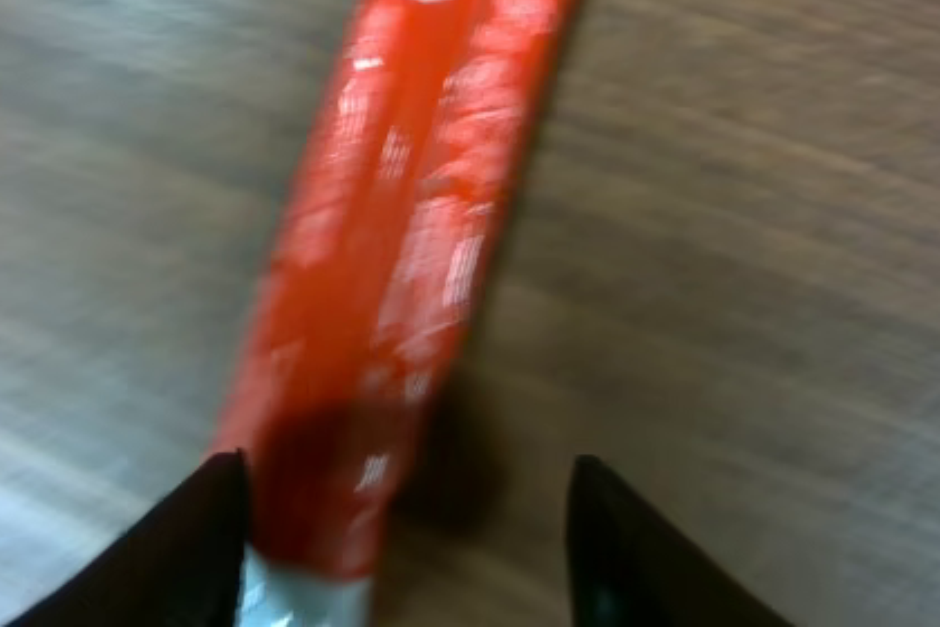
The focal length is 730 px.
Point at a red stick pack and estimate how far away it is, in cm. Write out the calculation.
Position in the image: (439, 204)
Endpoints: (296, 181), (493, 241)
Size in the image = √((493 - 296)² + (241 - 181)²) = 206 px
Real size ≈ 3.1 cm
Distance from the camera = focal length · real size / size in the image = 730 · 3.1 / 206 = 11.0 cm
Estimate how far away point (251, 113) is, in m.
0.123
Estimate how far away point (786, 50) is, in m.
0.115
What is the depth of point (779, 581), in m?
0.107
